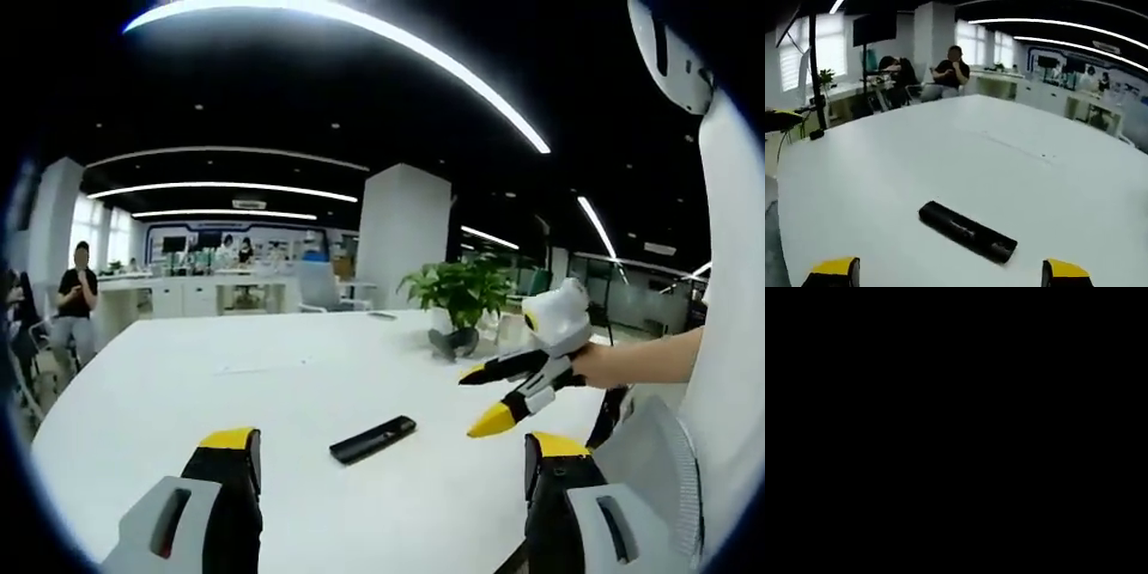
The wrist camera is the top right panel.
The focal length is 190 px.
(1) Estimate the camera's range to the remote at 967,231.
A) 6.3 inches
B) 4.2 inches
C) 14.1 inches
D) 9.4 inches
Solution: D) 9.4 inches
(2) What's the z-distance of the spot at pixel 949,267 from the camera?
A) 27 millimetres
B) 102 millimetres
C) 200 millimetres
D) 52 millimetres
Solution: C) 200 millimetres
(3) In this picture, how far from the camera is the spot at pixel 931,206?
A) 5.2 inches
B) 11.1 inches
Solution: B) 11.1 inches
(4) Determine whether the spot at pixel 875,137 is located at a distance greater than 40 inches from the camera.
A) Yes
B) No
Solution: B) No
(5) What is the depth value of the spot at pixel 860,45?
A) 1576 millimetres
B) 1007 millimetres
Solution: A) 1576 millimetres
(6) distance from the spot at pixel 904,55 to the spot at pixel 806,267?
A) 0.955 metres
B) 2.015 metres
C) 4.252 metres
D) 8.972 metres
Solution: C) 4.252 metres
